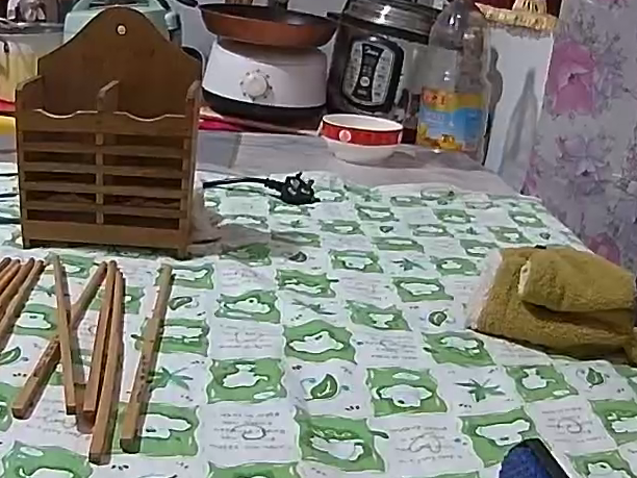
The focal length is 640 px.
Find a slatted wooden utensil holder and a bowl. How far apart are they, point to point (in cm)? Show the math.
Slatted wooden utensil holder: pixel (107, 120), depth ≈ 48.5 cm
Bowl: pixel (361, 139), depth ≈ 89.1 cm
Gap in the image plane ≈ 28.5 cm
Depth gap = 89.1 - 48.5 = 40.6 cm
Straight-line distance = sqrt(gap in the image plane^2 + depth gap^2) = sqrt(28.5^2 + 40.6^2) = 49.6 cm
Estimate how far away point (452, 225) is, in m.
0.66
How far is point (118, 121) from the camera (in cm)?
48.5
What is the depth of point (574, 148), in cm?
77.6
